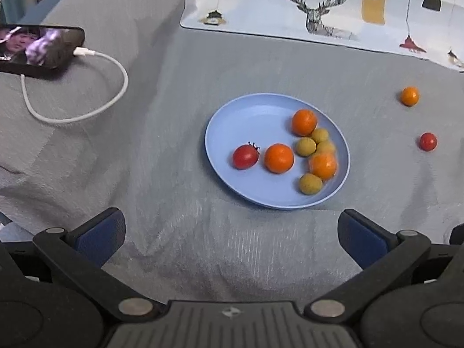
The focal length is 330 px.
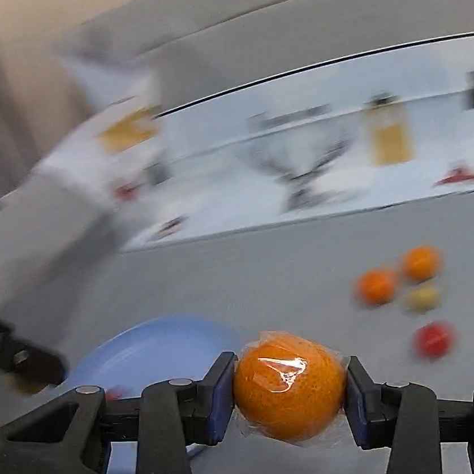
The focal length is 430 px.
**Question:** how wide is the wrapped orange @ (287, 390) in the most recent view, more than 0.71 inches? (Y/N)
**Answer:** Y

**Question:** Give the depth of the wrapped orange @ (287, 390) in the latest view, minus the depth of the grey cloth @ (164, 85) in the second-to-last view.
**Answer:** -15.8 inches

